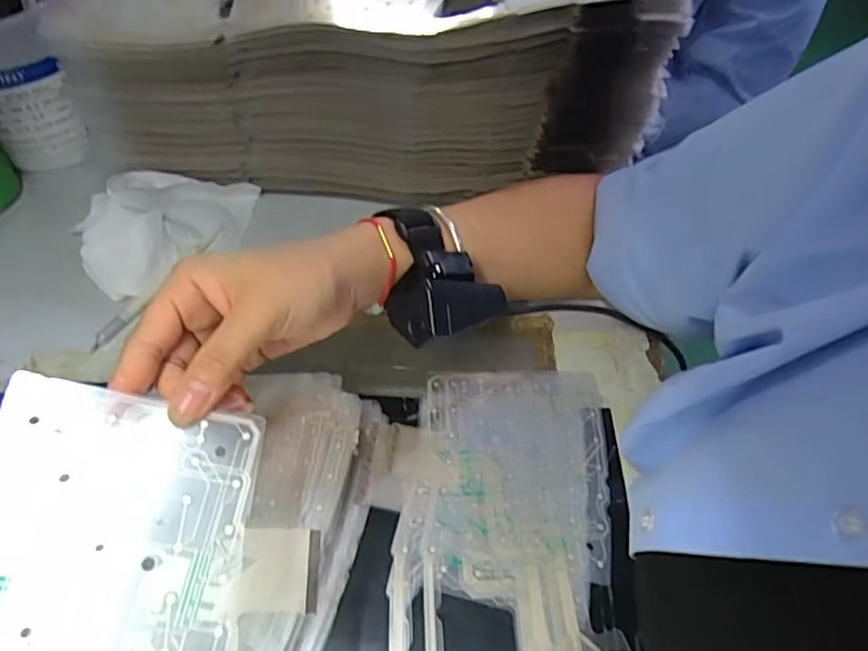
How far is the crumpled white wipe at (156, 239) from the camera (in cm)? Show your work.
Edges: (78, 226), (248, 226)
Actual size ≈ 13.8 cm
Size in pixels = 248 - 78 = 170 px
Focal length ≈ 570 px
Depth = focal length * actual size / size in pixels = 570 * 13.8 / 170 = 46.3 cm
